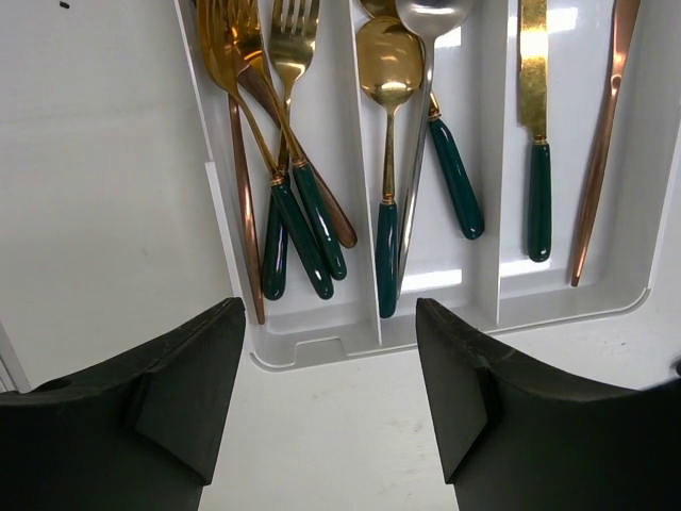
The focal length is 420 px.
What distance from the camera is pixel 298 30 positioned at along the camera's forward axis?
21.9 centimetres

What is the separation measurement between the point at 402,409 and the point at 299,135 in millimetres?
232

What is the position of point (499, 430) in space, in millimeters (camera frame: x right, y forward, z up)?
(27, 70, -29)

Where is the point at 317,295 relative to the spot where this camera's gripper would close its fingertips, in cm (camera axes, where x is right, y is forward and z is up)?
(-1.2, 13.7, -0.7)

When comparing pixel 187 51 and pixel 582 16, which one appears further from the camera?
pixel 582 16

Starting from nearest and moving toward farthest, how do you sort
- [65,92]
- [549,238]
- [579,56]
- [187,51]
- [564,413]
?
[564,413], [187,51], [65,92], [579,56], [549,238]

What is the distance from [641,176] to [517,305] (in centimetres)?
11.4

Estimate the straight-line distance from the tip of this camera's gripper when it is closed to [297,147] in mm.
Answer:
117

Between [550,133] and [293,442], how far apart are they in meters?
0.299

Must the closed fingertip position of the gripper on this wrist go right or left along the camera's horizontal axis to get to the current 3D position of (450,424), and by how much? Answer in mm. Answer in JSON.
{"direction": "right", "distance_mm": 32}

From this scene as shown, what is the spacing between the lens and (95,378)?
0.079 meters

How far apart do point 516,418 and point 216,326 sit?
3.34 inches

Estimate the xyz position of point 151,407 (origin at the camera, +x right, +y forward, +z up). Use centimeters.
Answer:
(-3.7, 8.0, -2.8)

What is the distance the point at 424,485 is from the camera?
0.383m

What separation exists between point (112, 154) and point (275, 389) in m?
0.196

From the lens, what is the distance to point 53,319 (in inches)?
10.80

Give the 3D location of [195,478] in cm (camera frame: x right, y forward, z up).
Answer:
(-3.7, 10.2, -5.4)

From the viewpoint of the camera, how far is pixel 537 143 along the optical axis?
0.852ft

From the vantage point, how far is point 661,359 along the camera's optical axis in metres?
0.358

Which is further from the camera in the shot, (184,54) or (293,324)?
(293,324)

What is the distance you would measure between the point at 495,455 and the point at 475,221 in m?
0.211

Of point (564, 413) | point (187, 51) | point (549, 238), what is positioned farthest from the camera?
point (549, 238)

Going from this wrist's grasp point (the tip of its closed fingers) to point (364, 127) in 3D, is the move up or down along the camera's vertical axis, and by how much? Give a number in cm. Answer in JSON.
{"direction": "up", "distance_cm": 9.5}

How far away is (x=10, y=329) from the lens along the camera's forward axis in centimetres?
27.3

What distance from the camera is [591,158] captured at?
0.273m

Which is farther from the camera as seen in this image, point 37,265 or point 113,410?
point 37,265

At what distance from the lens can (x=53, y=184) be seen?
0.796ft
